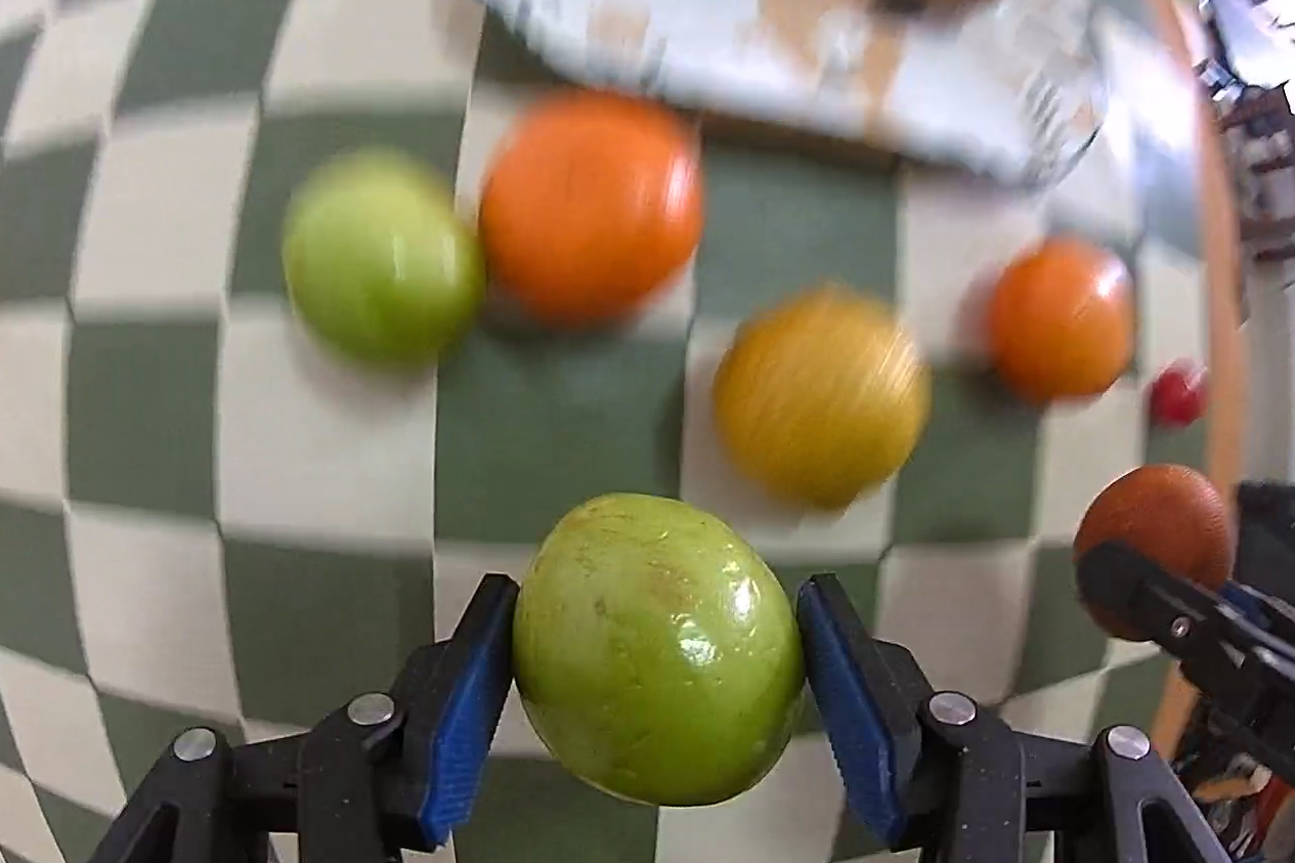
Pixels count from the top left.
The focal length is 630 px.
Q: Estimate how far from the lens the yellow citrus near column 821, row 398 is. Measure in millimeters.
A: Maybe 153 mm.
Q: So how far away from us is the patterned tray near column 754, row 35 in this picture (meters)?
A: It's about 0.189 m away.
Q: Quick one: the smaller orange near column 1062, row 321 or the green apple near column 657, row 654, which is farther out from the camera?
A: That would be the smaller orange.
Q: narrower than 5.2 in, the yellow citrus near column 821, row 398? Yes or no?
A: yes
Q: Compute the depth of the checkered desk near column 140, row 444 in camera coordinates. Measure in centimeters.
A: 16.2 cm or so.
